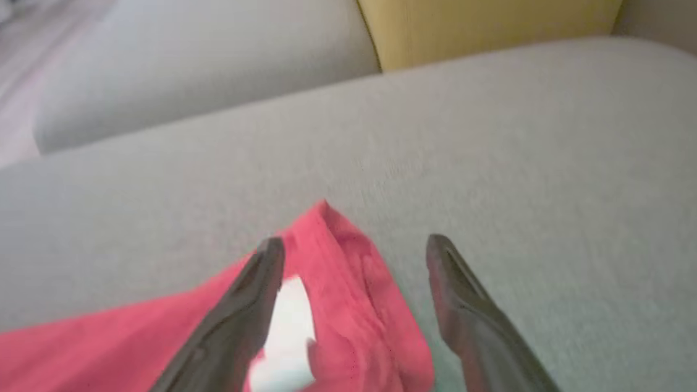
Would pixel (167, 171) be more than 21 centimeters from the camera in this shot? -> yes
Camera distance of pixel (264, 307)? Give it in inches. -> approx. 3.4 inches
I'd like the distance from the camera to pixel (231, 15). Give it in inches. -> approx. 23.1 inches
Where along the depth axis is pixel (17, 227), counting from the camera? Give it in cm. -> approx. 29.6 centimeters
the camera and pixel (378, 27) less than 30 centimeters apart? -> no
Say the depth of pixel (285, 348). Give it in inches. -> approx. 5.8 inches
